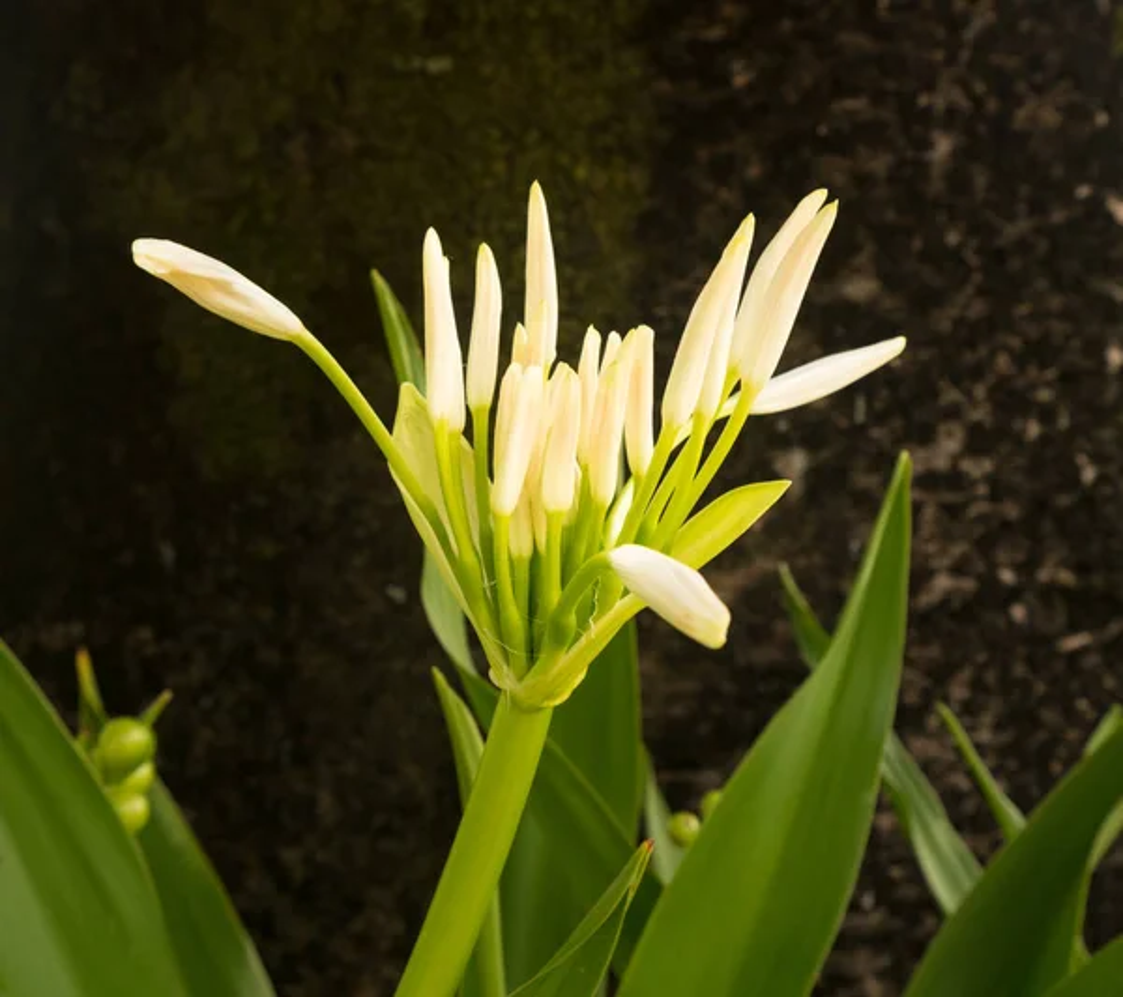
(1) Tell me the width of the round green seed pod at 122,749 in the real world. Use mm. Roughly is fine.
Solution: 20 mm
